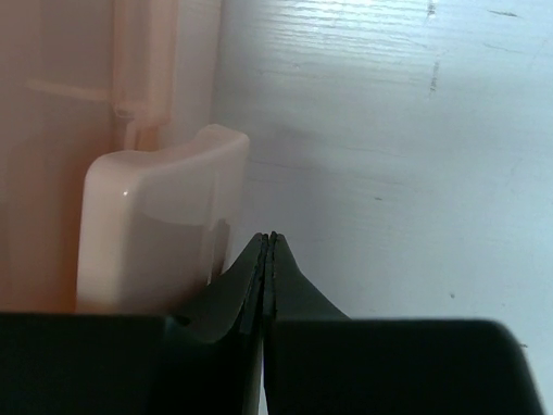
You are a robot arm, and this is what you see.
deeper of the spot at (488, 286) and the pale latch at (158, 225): The spot at (488, 286)
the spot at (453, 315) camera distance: 22.8 centimetres
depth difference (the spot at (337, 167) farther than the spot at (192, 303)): 12.0 centimetres
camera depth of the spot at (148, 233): 8.9 centimetres
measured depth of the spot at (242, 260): 11.7 centimetres
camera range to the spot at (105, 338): 3.3 centimetres
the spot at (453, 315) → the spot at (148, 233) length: 19.3 centimetres
